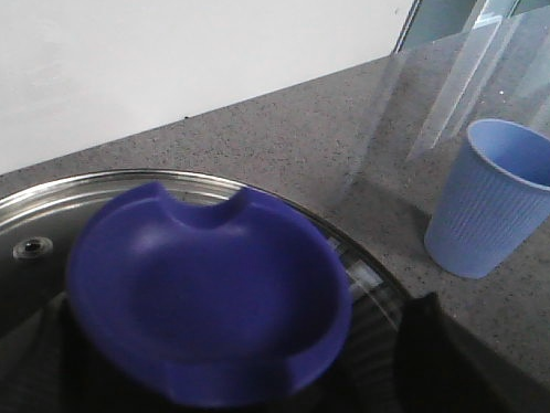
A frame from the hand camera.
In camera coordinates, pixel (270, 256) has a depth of 13 centimetres.
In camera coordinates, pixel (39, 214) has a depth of 18 centimetres.
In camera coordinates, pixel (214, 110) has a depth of 51 centimetres.
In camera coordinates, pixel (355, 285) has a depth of 18 centimetres.
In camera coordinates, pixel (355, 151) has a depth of 52 centimetres.
